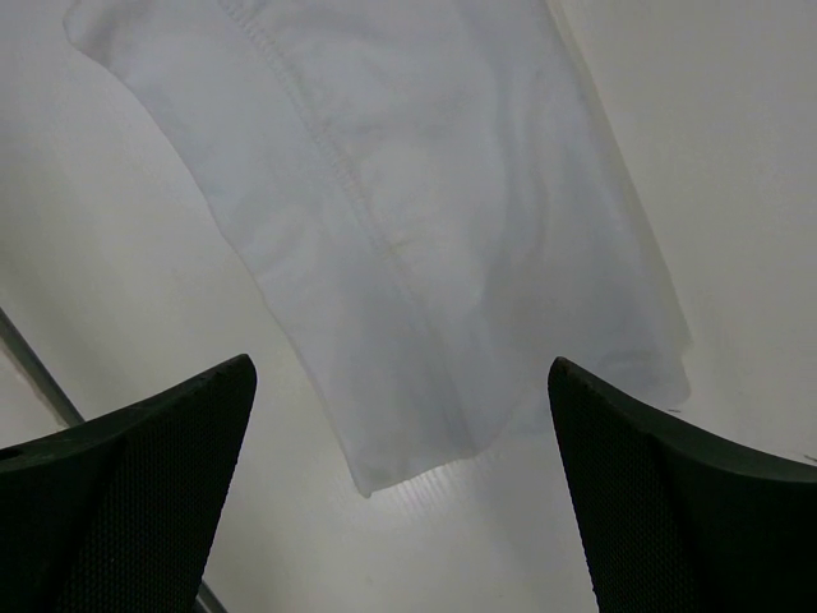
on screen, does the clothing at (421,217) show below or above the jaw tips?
In the image, the clothing at (421,217) is above the jaw tips.

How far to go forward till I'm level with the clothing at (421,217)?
The axial distance from the jaws to the clothing at (421,217) is 4.7 inches.

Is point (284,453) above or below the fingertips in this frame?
Point (284,453) appears below the fingertips in the frame.

